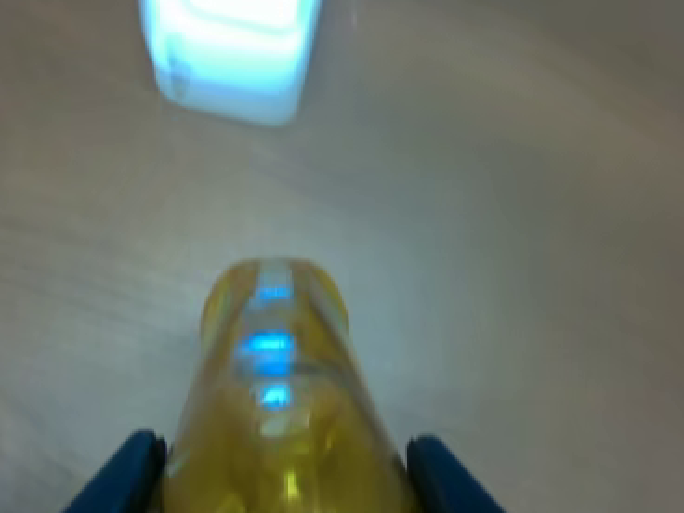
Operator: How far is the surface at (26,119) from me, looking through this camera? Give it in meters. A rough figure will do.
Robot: Estimated at 0.35 m.
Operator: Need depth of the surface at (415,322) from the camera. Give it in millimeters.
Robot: Around 366 mm.
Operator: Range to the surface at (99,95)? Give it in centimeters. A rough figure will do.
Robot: Roughly 36 cm from the viewpoint.
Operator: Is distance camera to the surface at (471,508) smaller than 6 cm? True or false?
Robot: false
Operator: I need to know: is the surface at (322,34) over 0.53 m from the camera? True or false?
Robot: false
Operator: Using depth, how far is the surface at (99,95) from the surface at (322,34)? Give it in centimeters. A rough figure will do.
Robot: About 15 cm apart.
